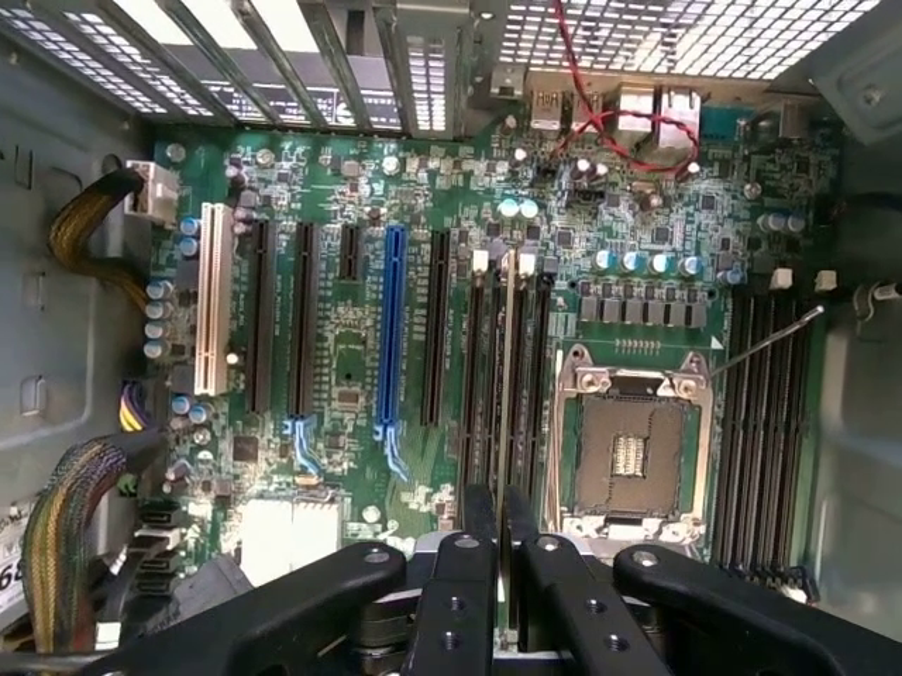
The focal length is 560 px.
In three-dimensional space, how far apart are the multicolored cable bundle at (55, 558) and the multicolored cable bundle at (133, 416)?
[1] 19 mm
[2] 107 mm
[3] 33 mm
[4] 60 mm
4
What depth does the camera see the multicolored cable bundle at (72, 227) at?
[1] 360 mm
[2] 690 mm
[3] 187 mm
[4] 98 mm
3
